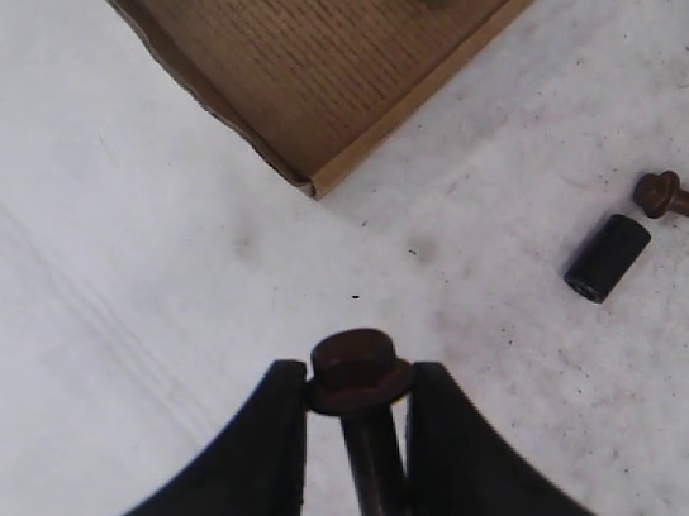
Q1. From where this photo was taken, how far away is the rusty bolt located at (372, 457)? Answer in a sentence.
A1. The rusty bolt located at (372, 457) appears at a camera distance of 11.0 centimeters.

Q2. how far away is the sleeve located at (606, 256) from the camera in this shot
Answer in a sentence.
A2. The camera's distance to the sleeve located at (606, 256) comes out to 24.7 centimeters.

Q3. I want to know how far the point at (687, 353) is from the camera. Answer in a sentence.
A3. The camera is separated from the point at (687, 353) by 26.0 centimeters.

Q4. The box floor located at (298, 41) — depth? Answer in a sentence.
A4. From the lens, the box floor located at (298, 41) is about 26.4 centimeters away.

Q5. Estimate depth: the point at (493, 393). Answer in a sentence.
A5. The point at (493, 393) is at a depth of 25.9 centimeters.

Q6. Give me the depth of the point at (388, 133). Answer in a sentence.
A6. From the lens, the point at (388, 133) is about 23.8 centimeters away.

